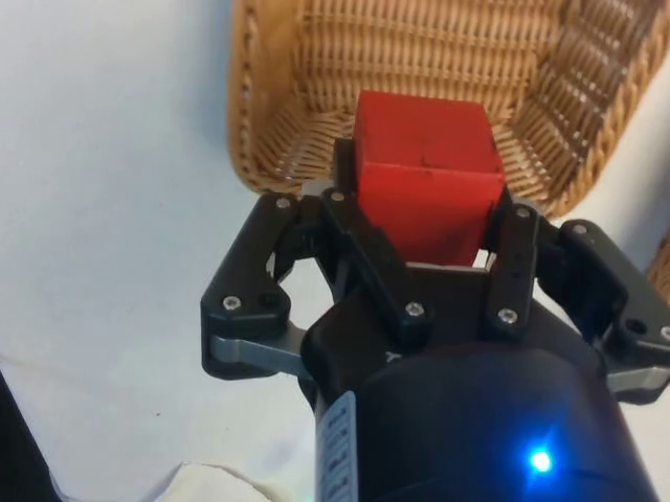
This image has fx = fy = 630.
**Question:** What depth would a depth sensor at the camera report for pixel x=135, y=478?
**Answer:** Approximately 67.0 centimetres

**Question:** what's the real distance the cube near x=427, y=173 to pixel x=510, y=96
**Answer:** Approximately 20.8 centimetres

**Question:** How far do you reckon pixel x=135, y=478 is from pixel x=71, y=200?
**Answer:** Approximately 36.7 centimetres

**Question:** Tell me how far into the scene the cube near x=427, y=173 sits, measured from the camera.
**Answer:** Approximately 18.5 centimetres

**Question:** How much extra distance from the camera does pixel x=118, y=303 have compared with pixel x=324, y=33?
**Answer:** Approximately 15.1 centimetres

